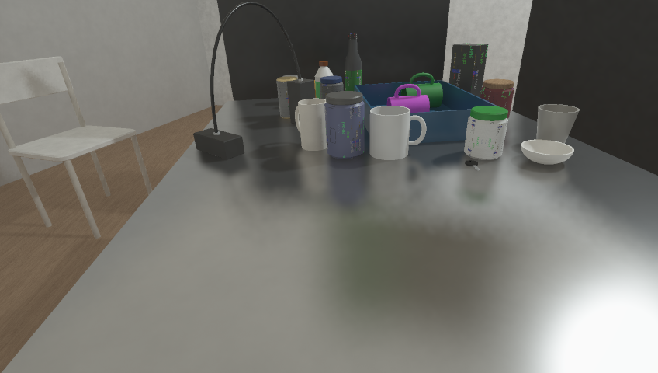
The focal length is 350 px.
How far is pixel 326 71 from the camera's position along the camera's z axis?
3.874ft

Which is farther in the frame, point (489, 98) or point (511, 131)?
point (489, 98)

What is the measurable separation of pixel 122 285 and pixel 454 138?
0.745 metres

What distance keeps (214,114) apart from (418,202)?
0.522 metres

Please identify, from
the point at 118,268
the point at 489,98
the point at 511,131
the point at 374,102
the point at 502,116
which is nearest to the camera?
the point at 118,268

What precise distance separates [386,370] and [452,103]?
95.5cm

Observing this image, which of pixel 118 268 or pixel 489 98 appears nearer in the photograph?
pixel 118 268

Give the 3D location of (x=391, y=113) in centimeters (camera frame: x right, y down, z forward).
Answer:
(14.4, -16.9, 80.7)

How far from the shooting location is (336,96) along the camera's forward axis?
0.744 meters

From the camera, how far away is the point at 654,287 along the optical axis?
0.395 metres

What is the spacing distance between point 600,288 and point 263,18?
57.38 inches

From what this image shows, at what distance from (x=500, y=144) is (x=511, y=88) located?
326 millimetres

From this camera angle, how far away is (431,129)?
33.29 inches

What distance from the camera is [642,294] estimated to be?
387mm

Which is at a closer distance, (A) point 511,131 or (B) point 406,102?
(A) point 511,131

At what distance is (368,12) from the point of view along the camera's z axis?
1479 mm

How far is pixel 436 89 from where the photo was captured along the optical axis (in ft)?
3.604

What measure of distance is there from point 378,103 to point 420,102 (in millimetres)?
239

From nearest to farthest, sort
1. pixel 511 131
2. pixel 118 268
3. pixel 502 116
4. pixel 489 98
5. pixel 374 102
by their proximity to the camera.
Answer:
1. pixel 118 268
2. pixel 502 116
3. pixel 511 131
4. pixel 489 98
5. pixel 374 102

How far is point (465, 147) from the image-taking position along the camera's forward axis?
76.4 centimetres

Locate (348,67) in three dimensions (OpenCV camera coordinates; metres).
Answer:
(0.068, -0.410, 1.207)

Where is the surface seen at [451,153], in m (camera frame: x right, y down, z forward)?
(0.275, -0.074, 0.788)

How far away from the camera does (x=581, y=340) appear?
33.8cm
